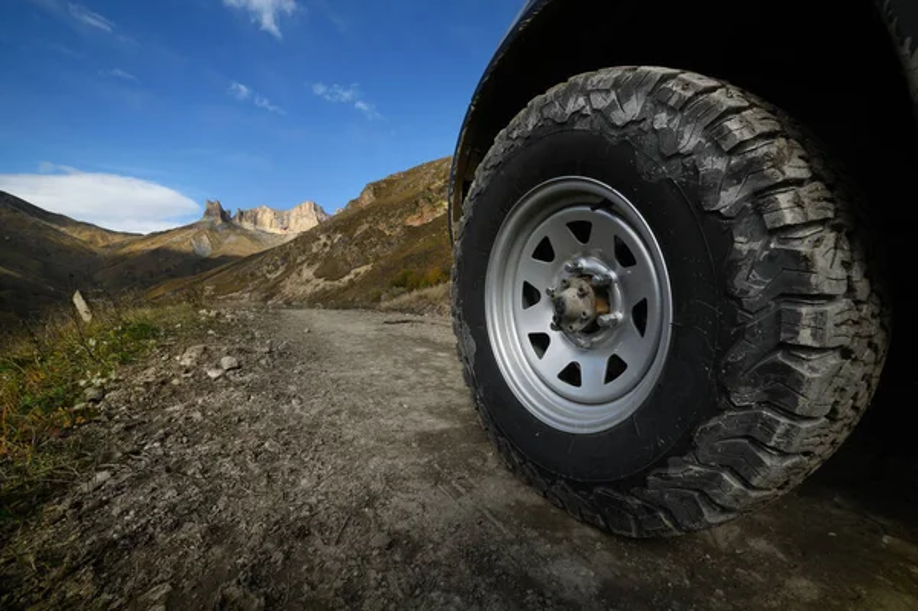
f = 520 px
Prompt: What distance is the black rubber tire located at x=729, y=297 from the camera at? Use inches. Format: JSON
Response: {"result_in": 28.7}

